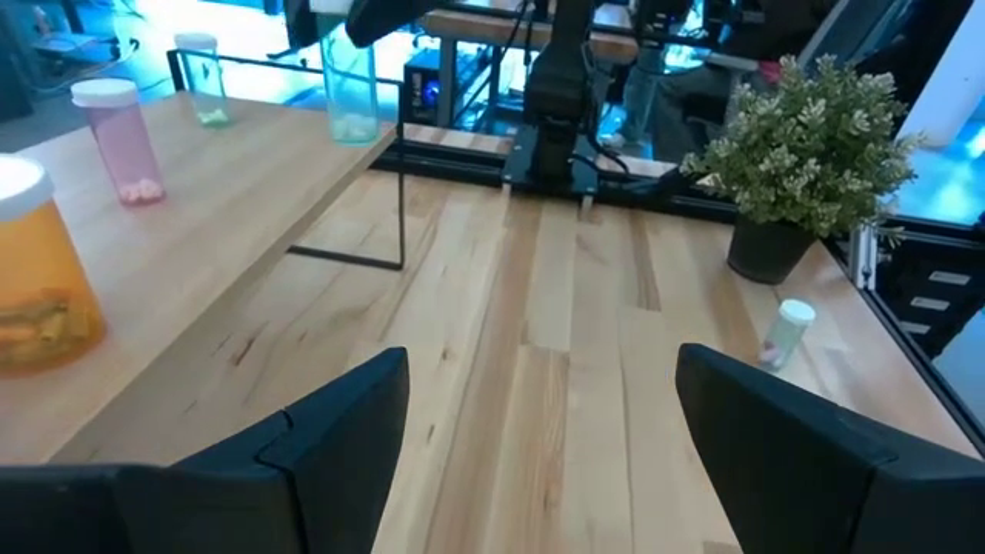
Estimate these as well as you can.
> Which sideways move, left or right, lines the gripper up with the bottle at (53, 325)?
left
> If the gripper stays perfectly still, does the white cap at (25, 183) have to move to the right to line up with it? Yes or no?
yes
> If the white cap at (25, 183) were slid to the bottle, which way would it move in the image, down or up?
down
